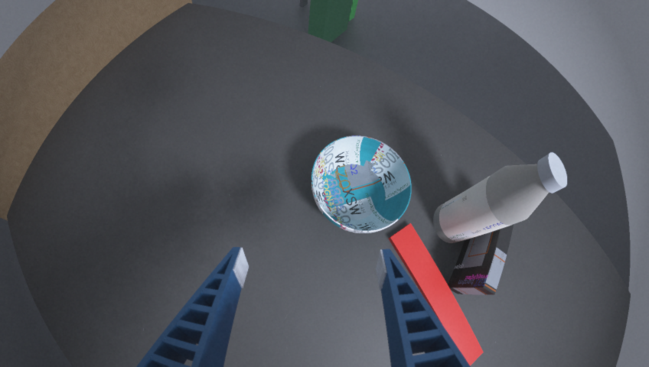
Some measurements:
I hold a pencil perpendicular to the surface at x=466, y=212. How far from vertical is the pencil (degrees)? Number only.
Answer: 90
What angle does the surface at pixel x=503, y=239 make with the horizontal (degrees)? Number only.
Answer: 1
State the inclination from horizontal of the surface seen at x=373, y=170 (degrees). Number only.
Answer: 49
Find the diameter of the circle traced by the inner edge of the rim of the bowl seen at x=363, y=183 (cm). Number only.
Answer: 10.3
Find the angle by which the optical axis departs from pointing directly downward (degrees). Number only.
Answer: 22
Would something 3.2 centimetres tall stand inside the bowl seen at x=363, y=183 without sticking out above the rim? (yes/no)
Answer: yes
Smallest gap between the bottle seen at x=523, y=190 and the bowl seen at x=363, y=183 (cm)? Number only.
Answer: 5.7
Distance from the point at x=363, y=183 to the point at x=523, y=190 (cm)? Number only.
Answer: 18.1
